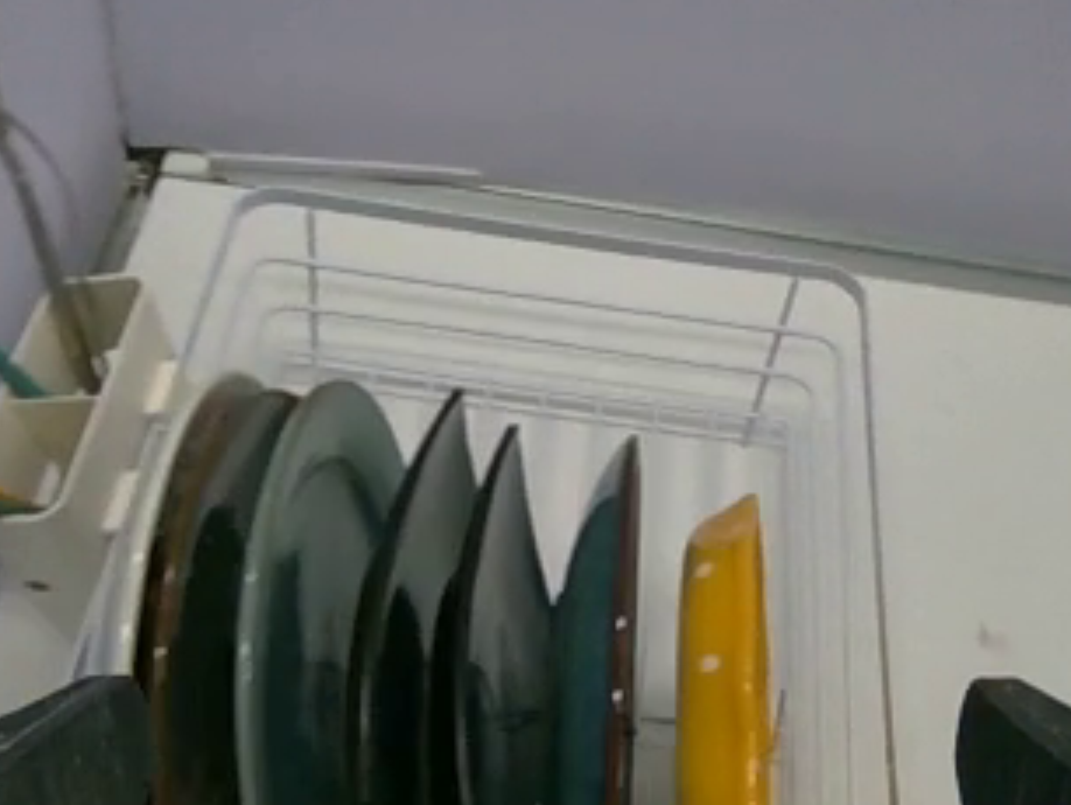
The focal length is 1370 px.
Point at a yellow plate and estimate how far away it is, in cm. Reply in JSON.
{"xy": [726, 750], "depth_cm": 41.5}
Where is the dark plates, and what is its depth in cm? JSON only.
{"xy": [323, 698], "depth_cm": 42.8}
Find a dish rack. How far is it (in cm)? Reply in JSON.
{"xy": [848, 561], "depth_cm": 70.2}
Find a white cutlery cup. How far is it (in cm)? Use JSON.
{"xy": [78, 432], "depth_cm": 53.7}
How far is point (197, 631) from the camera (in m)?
0.39
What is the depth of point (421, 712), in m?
0.42
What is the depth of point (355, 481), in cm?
49.8
